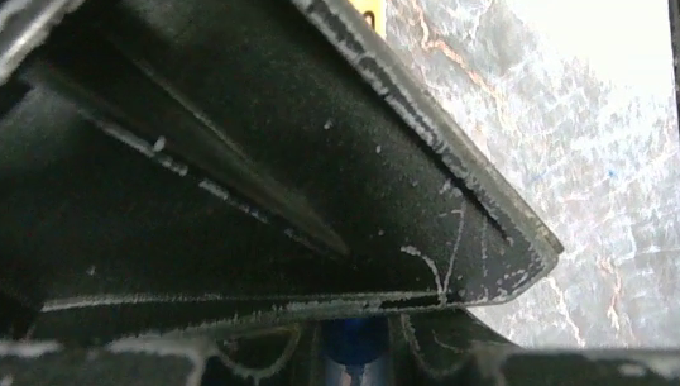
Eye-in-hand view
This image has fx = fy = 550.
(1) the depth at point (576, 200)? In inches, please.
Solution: 11.5 inches
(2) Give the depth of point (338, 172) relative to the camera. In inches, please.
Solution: 2.9 inches
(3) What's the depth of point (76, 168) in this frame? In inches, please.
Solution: 2.6 inches
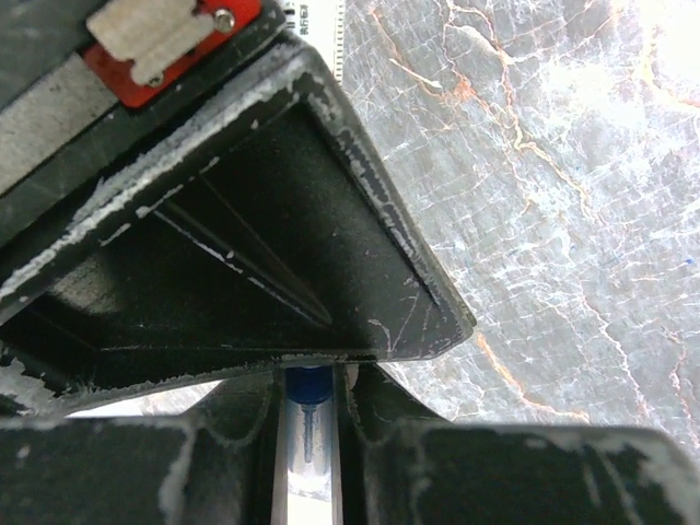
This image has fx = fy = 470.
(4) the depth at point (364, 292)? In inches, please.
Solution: 3.6 inches
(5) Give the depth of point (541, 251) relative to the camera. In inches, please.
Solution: 12.3 inches
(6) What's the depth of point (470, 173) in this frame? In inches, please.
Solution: 11.9 inches
